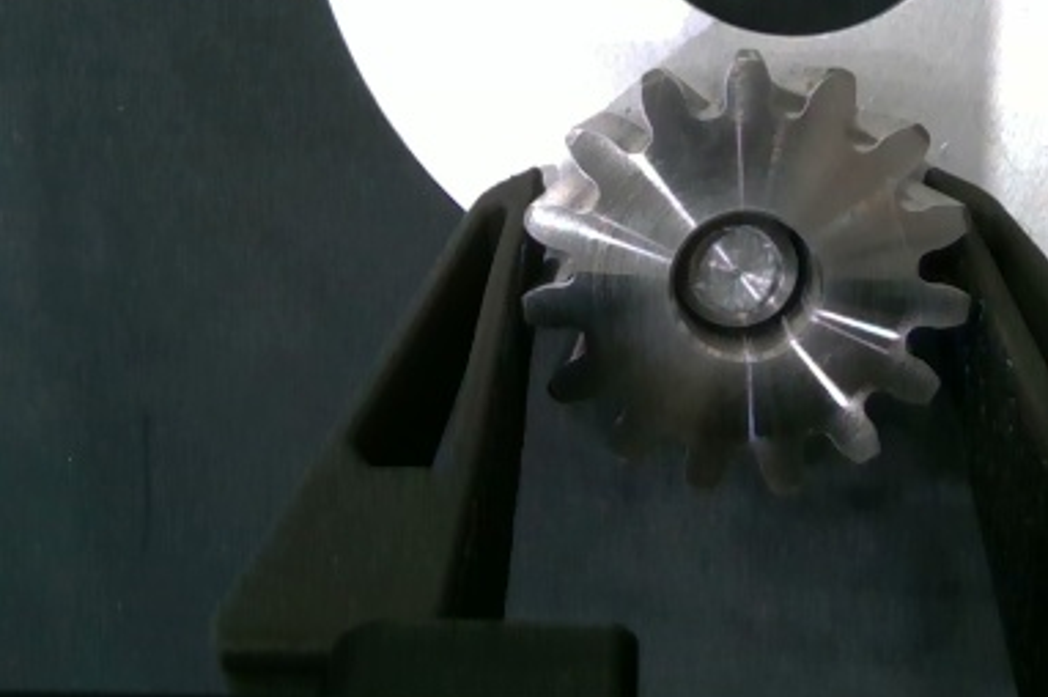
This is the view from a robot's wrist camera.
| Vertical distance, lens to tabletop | 134 millimeters |
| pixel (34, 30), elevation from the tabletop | 0 millimeters |
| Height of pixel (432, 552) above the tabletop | 72 millimeters |
